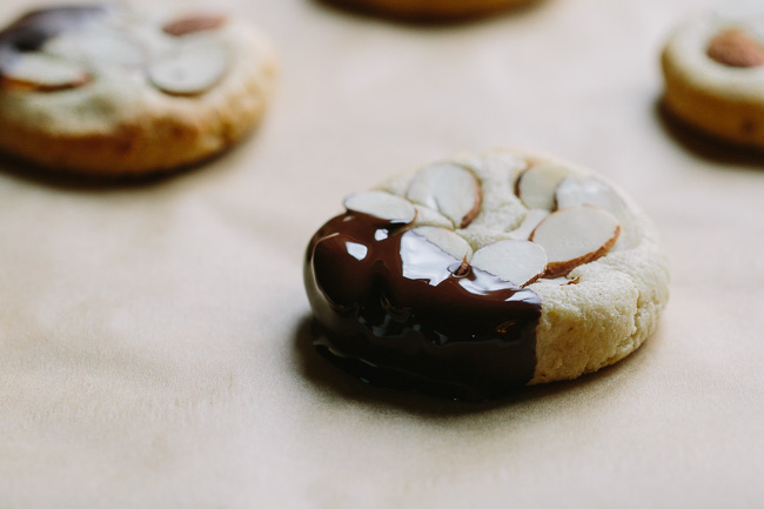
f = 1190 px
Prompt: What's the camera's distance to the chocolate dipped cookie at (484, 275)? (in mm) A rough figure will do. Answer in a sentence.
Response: The depth of the chocolate dipped cookie at (484, 275) is 208 mm.

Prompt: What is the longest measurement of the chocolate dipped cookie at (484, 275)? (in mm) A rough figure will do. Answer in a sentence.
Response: The overall length of the chocolate dipped cookie at (484, 275) works out to 64 mm.

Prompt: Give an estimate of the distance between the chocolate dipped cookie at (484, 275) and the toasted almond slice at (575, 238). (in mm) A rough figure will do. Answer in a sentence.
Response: From the chocolate dipped cookie at (484, 275) to the toasted almond slice at (575, 238) it is 20 mm.

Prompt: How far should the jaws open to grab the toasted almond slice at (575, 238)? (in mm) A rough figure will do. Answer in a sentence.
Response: In reality, the toasted almond slice at (575, 238) is 11 mm wide.

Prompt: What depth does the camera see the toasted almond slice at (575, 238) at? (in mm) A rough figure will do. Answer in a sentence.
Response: From the lens, the toasted almond slice at (575, 238) is about 217 mm away.

